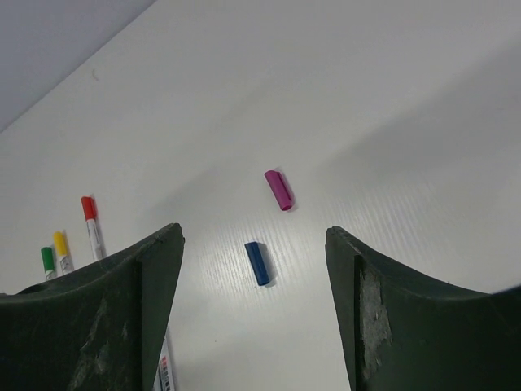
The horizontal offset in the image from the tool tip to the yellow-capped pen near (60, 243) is 285 millimetres to the left.
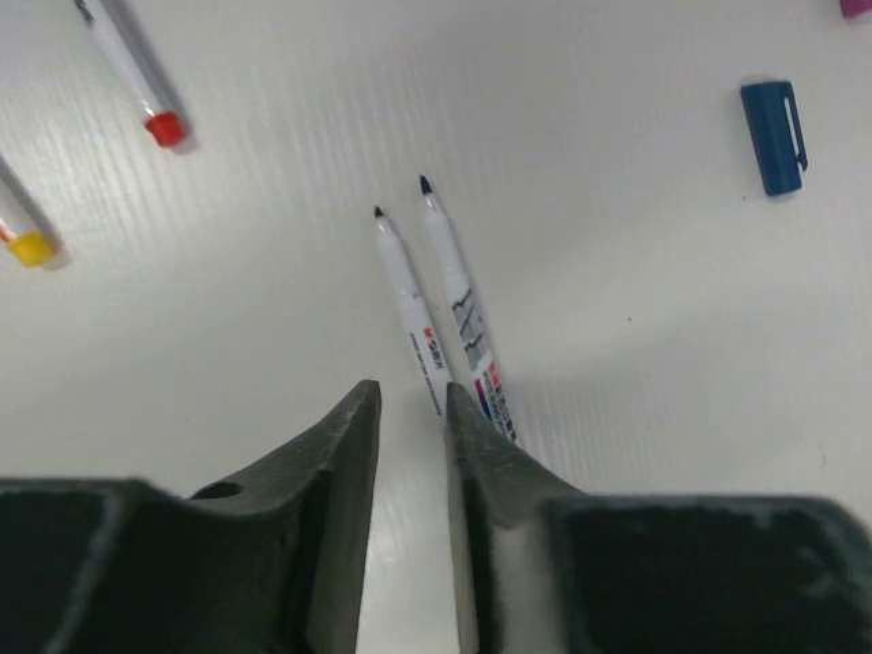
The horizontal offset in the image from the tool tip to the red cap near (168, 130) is 86 millimetres to the left.
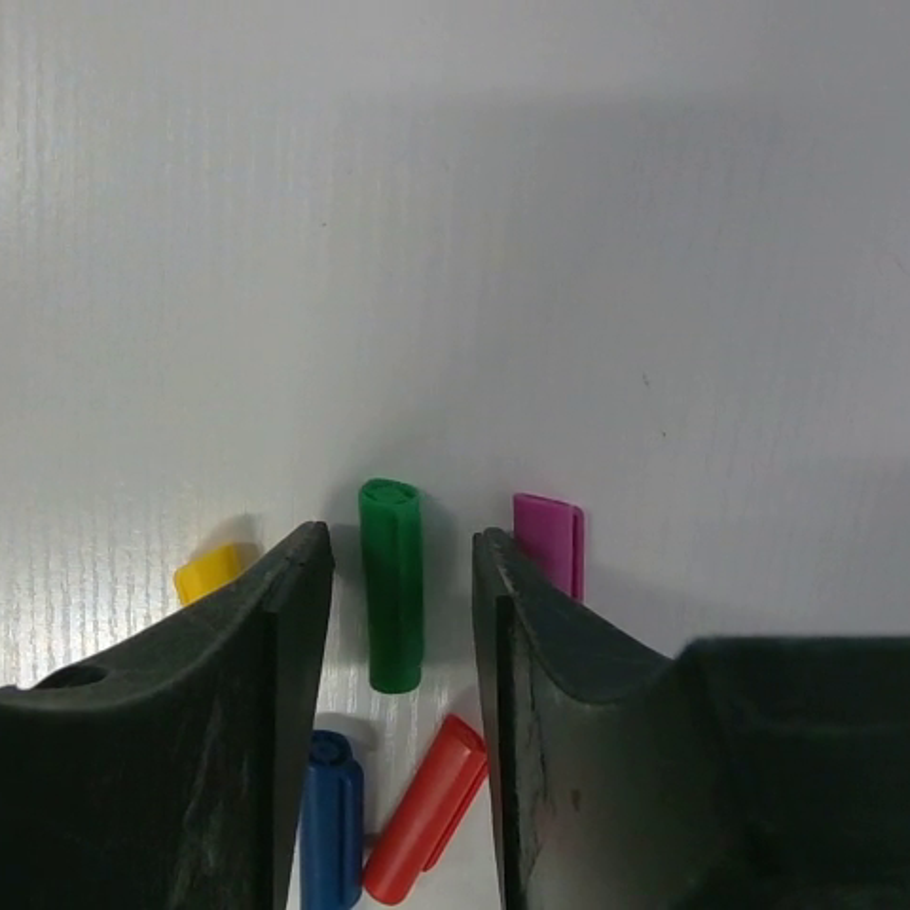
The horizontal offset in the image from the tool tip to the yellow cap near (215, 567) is 39 millimetres to the left.
